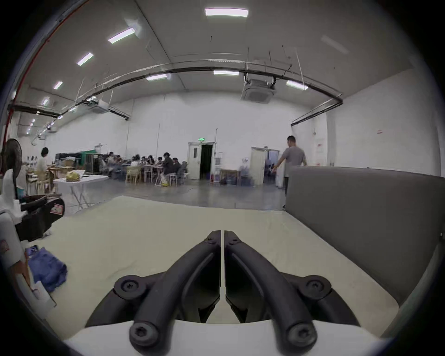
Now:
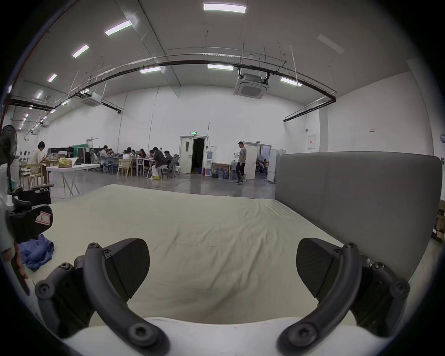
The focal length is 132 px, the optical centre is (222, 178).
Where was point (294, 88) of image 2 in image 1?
[301, 91]
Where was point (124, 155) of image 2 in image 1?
[133, 162]
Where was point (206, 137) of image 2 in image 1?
[214, 143]
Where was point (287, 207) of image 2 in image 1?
[297, 220]
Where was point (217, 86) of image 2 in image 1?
[224, 91]
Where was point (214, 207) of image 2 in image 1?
[225, 222]
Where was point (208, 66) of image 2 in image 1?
[214, 72]
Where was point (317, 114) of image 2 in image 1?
[324, 117]
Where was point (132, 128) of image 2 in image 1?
[140, 135]
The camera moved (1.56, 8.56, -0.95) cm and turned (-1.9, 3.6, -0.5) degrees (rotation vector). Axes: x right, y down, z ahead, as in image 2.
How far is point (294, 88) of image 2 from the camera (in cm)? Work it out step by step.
In image 1: (301, 91)
Lens distortion: too large to triangulate
Estimated depth ≈ 543.7 cm
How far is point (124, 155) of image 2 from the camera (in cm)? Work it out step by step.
In image 1: (133, 162)
Lens distortion: too large to triangulate
Estimated depth ≈ 422.5 cm
